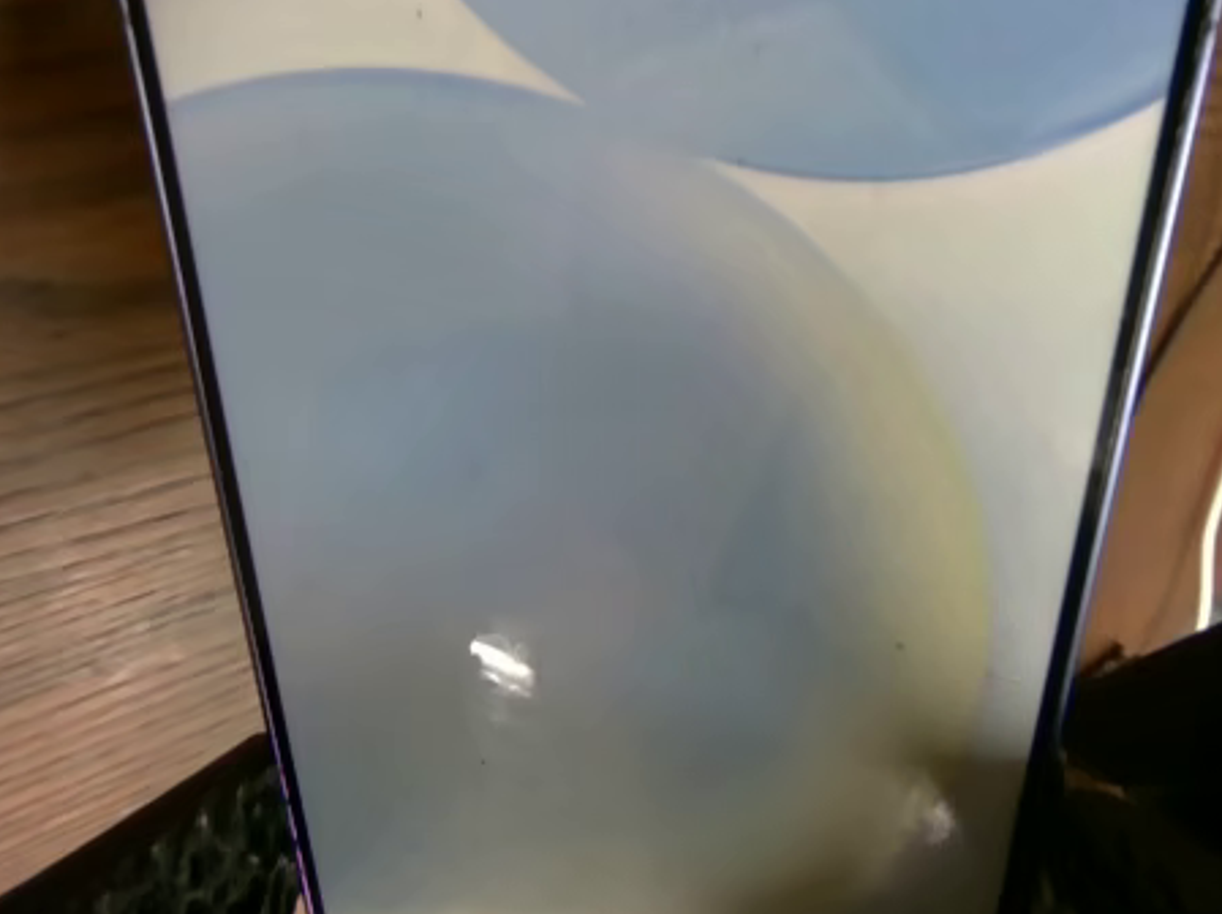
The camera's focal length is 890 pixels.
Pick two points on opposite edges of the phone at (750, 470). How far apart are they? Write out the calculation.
Real size ≈ 7.4 cm
Edge pixels: (216, 470), (1114, 470)
Apparent size = 1114 − 216 = 898 px
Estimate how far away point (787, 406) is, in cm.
7.0
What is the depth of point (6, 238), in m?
0.118
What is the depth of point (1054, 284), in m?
0.068
